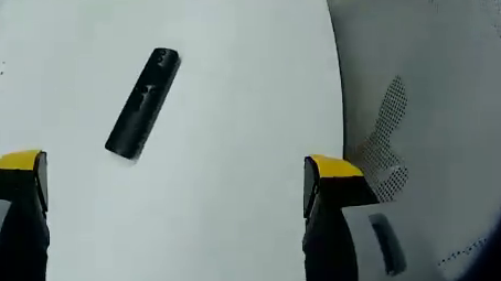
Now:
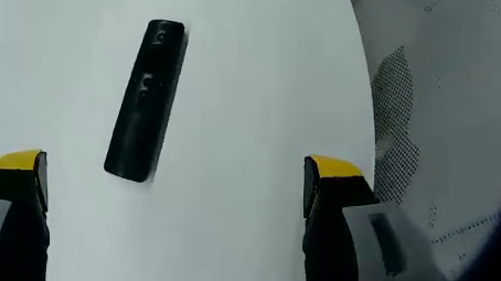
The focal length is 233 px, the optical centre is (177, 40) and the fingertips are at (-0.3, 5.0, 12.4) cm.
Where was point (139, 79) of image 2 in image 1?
[142, 89]
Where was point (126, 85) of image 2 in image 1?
[133, 94]
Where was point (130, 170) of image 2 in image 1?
[123, 148]
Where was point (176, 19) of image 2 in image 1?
[172, 47]
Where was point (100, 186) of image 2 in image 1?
[101, 162]
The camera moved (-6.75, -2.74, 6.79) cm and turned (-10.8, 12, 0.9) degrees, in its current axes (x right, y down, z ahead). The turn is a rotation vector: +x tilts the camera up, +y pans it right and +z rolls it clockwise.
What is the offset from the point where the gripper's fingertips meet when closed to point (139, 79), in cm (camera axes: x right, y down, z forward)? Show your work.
Match in image 1: (142, 89)
Lens distortion: small
Corrected for the turn = (142, 89) rotated by (10.8, -12, -0.9) degrees = (91, 47)
Shift in x = 91 − 139 = -48 px
Pixels from centre = 91 − 177 = -86 px
Depth = (focal length × move right − pixels from centre × move ahead) / shift = (233 × (-6.75) − (-86) × 6.79) / (-48) = (-1572.75 − (-583.94)) / (-48) = -988.81 / (-48) = 20.6 cm
Right of the camera = (x − centre x) × depth / focal length = (139 − 177) × 20.6 / 233 = -3.4 cm
Down from the camera = (y − centre y) × depth / focal length = (79 − 40) × 20.6 / 233 = 3.4 cm
From the fingertips = (right, down, depth) − fingertips = (-3.4, 3.4, 20.6) − (-0.3, 5.0, 12.4) = (-3.1, -1.6, 8.2) cm
Would the fingertips close on that exact spot? no
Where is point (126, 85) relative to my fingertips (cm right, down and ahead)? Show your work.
Match in image 1: (133, 94)
Lens distortion: small
Corrected for the turn = (133, 94) rotated by (10.8, -12, -0.9) degrees = (82, 52)
Shift in x = 82 − 126 = -44 px
Pixels from centre = 82 − 177 = -95 px
Depth = (focal length × move right − pixels from centre × move ahead) / shift = (233 × (-6.75) − (-95) × 6.79) / (-44) = (-1572.75 − (-645.05)) / (-44) = -927.7 / (-44) = 21.1 cm
Right of the camera = (x − centre x) × depth / focal length = (126 − 177) × 21.1 / 233 = -4.6 cm
Down from the camera = (y − centre y) × depth / focal length = (85 − 40) × 21.1 / 233 = 4.1 cm
From the fingertips = (right, down, depth) − fingertips = (-4.6, 4.1, 21.1) − (-0.3, 5.0, 12.4) = (-4.3, -0.9, 8.7) cm
Would the fingertips close on that exact spot? no
